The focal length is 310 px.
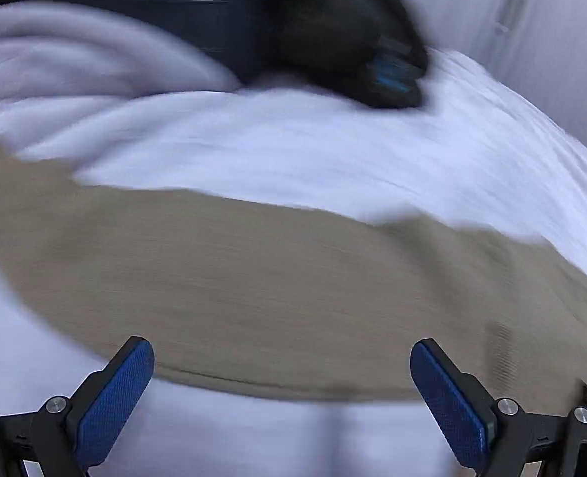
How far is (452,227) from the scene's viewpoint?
0.866ft

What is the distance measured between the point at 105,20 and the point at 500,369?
46.6cm

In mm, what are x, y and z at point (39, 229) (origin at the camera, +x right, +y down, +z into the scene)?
(-172, -9, 157)

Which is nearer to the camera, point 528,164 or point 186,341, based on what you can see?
point 186,341

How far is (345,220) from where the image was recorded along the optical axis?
22.7 centimetres

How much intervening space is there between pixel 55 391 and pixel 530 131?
988 mm

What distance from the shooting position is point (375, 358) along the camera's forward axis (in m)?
0.157

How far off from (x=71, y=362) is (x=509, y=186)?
19.48 inches

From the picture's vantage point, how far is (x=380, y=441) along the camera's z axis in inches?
5.18

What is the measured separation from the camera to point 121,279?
155 millimetres

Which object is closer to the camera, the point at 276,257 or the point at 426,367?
the point at 426,367

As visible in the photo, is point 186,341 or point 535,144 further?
point 535,144

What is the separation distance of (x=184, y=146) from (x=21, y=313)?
18.9 cm

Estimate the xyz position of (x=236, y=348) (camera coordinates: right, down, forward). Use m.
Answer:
(-0.028, 0.055, 0.145)

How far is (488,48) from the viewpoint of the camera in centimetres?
116.4

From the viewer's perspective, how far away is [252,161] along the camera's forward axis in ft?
0.854

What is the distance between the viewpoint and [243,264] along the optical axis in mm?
178

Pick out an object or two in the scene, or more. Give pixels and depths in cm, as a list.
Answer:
- pale lilac blanket [53,54]: 19.4 cm
